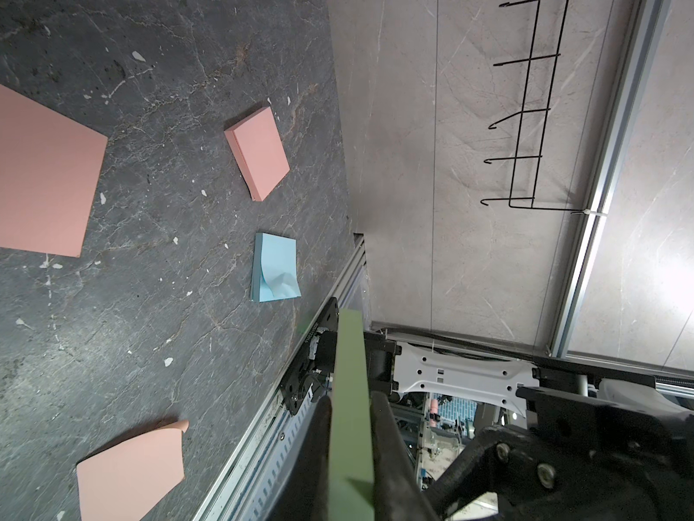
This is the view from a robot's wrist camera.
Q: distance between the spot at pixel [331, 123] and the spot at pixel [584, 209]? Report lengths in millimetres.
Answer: The real-world distance between the spot at pixel [331, 123] and the spot at pixel [584, 209] is approximately 492 mm.
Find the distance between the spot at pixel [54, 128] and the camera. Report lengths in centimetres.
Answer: The spot at pixel [54, 128] sits 16.8 cm from the camera.
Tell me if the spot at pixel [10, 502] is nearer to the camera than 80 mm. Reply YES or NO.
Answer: NO
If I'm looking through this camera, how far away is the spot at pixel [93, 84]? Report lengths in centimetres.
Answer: The camera sees the spot at pixel [93, 84] at a depth of 18.6 cm.
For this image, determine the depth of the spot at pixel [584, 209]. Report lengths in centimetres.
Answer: The distance from the camera to the spot at pixel [584, 209] is 53.0 cm.
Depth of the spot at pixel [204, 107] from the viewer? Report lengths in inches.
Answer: In camera coordinates, the spot at pixel [204, 107] has a depth of 10.5 in.
